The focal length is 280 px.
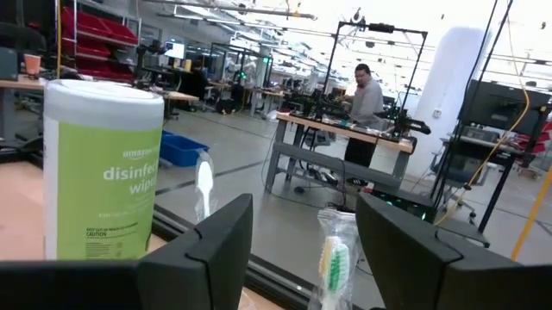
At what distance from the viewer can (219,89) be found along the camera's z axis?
18.415 feet

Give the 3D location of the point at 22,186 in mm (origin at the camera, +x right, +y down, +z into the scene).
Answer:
(-432, 52, 469)

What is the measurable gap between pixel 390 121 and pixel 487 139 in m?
0.857

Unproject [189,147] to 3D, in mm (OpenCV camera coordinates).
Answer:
(-1039, -99, 3289)

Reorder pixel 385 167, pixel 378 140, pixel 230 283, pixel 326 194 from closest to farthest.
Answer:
1. pixel 230 283
2. pixel 378 140
3. pixel 385 167
4. pixel 326 194

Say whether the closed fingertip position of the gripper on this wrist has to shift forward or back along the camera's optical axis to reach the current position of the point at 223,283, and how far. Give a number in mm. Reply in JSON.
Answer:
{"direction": "back", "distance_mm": 40}

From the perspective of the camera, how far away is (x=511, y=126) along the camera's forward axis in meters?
2.375

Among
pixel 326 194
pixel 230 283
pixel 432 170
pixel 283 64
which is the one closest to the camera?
pixel 230 283

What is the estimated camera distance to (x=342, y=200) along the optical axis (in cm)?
304.8

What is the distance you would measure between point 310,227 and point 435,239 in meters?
2.402

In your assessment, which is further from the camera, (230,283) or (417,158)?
(417,158)

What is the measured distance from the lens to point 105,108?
235 millimetres

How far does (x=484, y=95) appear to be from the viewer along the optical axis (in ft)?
8.211

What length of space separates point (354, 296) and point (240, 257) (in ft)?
6.036

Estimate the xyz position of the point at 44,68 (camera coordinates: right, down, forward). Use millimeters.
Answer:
(-1761, -663, 2085)

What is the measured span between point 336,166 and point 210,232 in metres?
2.556

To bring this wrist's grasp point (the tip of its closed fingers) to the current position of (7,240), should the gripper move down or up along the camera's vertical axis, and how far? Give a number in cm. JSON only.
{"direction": "down", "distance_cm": 8.7}

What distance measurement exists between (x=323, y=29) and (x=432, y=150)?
112.30 inches

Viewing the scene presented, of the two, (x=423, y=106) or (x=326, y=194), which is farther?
(x=423, y=106)

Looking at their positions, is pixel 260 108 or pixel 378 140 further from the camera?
pixel 260 108

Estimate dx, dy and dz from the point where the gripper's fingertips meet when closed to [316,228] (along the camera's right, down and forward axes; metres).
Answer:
(0.328, 0.603, 2.278)

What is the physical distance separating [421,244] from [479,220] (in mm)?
3865

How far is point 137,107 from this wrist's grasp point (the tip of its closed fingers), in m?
0.206

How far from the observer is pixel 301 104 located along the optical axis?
279.9 cm

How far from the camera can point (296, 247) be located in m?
2.049

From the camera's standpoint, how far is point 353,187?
2859 mm

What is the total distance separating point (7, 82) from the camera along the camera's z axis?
1.648 m
